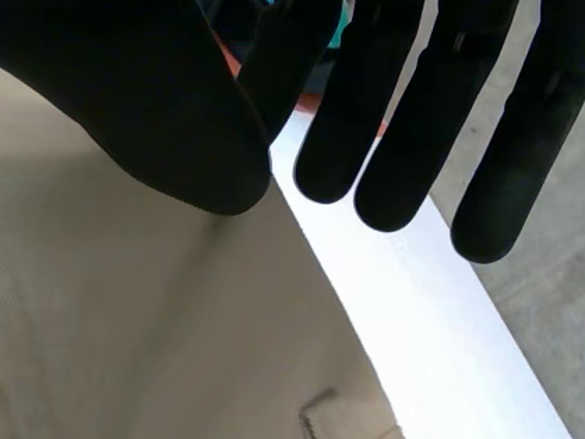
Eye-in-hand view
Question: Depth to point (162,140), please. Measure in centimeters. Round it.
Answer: 8 cm

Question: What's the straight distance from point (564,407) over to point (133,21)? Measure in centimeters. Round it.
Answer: 66 cm

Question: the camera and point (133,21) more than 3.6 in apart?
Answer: no

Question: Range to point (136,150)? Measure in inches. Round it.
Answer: 3 in

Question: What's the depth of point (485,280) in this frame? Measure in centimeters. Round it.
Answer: 69 cm

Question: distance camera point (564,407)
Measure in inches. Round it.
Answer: 23 in

